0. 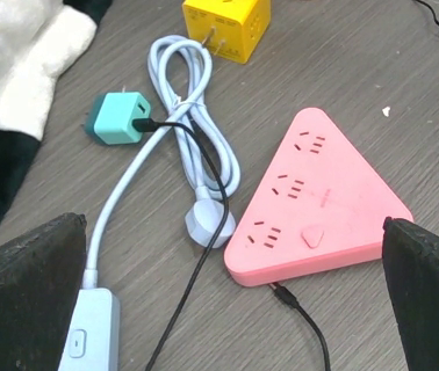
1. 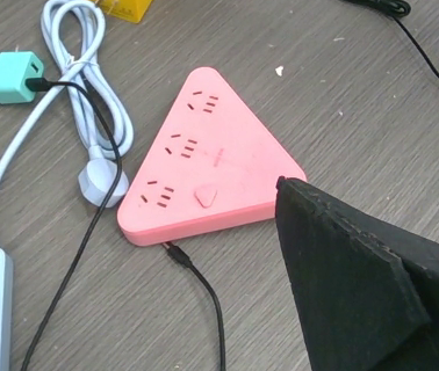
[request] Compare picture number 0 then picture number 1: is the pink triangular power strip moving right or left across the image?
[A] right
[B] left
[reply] [B] left
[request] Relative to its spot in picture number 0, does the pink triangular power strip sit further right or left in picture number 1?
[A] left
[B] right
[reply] [A] left
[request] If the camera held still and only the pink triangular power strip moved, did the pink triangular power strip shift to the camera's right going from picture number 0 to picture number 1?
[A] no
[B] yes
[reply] [A] no
